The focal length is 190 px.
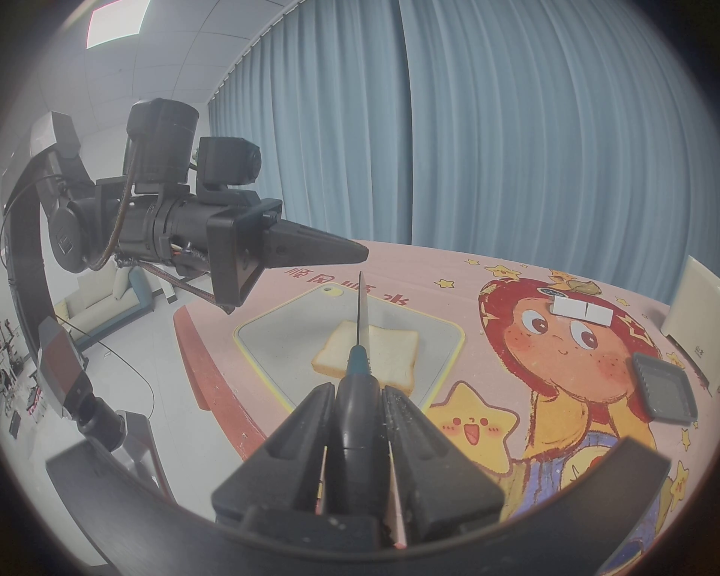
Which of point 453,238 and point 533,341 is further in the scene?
point 453,238

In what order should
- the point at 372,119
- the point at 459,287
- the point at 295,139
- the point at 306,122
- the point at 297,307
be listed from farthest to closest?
the point at 295,139, the point at 306,122, the point at 372,119, the point at 459,287, the point at 297,307

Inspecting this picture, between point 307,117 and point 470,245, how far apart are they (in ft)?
4.64

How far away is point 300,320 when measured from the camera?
0.867ft

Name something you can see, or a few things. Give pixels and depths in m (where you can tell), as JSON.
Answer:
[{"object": "bread", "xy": [390, 357], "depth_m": 0.178}, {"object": "blade", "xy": [360, 315]}]

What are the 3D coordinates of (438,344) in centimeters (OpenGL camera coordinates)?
(8.9, -6.4, -20.5)

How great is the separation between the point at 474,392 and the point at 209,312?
1.361 ft

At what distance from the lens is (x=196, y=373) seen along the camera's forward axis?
17.8 centimetres

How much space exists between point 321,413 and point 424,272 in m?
0.36

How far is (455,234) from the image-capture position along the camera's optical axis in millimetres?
915

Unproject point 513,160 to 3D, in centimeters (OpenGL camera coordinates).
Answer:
(68.0, 56.6, -62.5)

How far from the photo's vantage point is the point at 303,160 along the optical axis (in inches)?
50.92

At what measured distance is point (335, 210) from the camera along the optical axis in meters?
1.35

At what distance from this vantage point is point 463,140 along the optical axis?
71.4 cm

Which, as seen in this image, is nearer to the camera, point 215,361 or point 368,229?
point 215,361

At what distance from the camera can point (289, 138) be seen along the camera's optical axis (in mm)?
1277

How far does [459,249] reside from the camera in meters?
0.94

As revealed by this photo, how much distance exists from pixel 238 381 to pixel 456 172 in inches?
42.07
